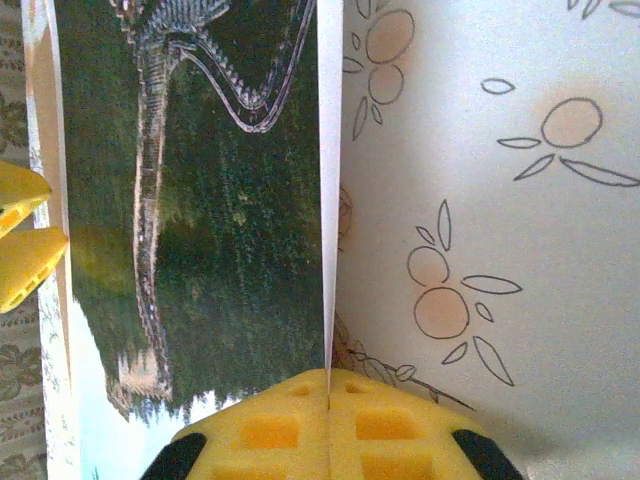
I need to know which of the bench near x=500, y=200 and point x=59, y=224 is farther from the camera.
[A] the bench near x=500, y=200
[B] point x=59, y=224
B
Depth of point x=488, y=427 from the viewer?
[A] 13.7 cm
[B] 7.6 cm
B
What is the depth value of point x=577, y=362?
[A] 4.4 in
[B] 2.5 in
B
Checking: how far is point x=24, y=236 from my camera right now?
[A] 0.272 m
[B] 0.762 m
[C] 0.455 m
A
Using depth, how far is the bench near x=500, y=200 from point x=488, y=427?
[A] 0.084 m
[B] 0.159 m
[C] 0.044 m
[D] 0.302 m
C
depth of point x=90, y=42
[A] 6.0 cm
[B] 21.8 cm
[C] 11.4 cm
B
